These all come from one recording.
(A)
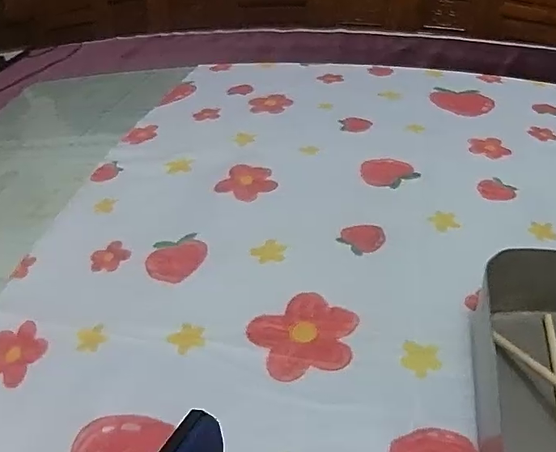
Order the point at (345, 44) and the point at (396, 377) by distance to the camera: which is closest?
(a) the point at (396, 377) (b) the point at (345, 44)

a

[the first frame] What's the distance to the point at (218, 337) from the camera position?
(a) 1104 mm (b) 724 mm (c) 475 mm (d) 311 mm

d

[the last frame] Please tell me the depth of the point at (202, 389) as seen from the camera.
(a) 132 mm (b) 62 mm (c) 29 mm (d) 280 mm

d

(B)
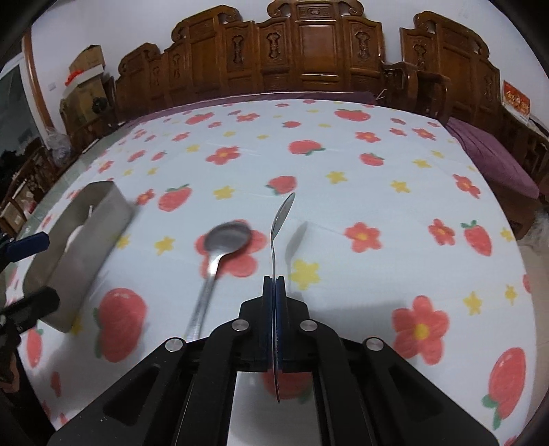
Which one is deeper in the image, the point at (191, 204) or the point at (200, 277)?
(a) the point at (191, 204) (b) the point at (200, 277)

a

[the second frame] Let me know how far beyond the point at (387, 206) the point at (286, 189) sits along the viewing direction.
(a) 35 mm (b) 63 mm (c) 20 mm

a

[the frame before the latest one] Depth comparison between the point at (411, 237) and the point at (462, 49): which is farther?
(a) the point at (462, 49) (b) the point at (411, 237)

a

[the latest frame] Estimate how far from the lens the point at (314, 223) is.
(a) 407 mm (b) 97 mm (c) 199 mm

c

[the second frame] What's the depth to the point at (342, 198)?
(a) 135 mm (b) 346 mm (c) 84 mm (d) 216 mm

d

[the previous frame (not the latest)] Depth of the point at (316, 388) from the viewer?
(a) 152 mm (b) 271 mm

b

